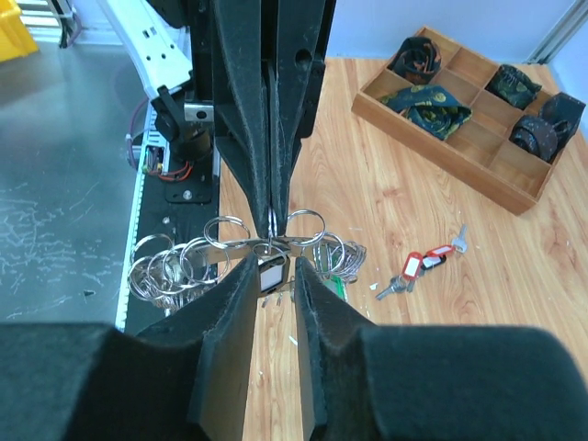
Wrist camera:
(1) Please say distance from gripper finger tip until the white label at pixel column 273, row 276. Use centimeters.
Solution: Something like 2.8 centimeters.
